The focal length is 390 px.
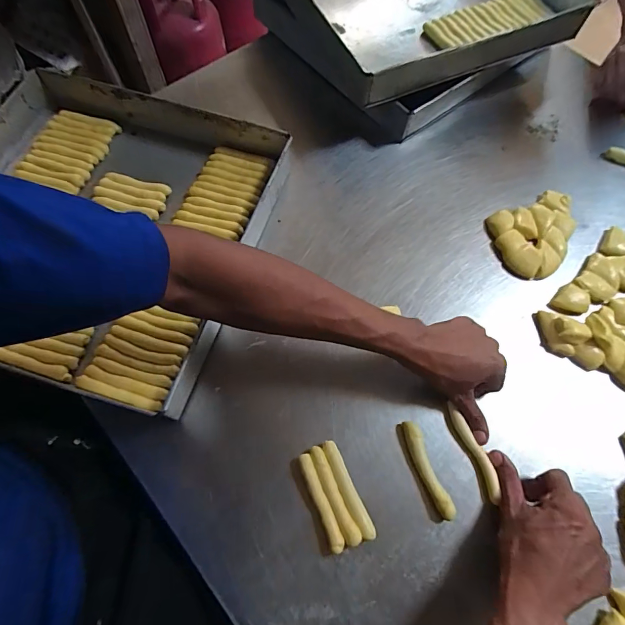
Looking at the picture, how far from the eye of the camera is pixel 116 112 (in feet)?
2.019

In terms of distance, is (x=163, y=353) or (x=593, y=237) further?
(x=593, y=237)

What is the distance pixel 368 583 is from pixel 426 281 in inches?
14.10

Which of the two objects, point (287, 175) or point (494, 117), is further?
point (494, 117)

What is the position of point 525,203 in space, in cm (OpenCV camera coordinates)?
(31.6, -16.3, 58.3)

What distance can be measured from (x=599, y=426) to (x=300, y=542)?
37.6cm

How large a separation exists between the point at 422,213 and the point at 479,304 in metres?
0.158

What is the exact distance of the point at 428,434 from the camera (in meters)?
0.454

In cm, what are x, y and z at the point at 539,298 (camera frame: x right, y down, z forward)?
(30.2, -1.8, 52.2)

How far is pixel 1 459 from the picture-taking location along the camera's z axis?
423mm

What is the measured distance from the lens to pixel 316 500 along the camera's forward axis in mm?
409

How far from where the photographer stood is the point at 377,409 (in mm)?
462

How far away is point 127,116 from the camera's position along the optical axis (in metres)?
0.618

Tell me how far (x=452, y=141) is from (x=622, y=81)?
29.9 cm

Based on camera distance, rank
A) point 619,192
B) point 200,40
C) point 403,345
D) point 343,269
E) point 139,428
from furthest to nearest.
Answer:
1. point 200,40
2. point 619,192
3. point 343,269
4. point 139,428
5. point 403,345

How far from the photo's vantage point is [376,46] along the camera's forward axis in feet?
2.173

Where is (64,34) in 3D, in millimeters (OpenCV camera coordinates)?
(-864, -972, 1368)

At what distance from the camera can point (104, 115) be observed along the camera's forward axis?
2.050 feet

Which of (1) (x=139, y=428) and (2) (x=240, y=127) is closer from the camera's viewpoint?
(1) (x=139, y=428)

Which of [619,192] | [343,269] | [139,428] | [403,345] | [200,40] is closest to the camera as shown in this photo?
[403,345]

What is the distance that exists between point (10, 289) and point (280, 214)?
370 millimetres

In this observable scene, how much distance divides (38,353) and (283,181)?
38.5cm

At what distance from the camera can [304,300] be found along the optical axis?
0.363 meters
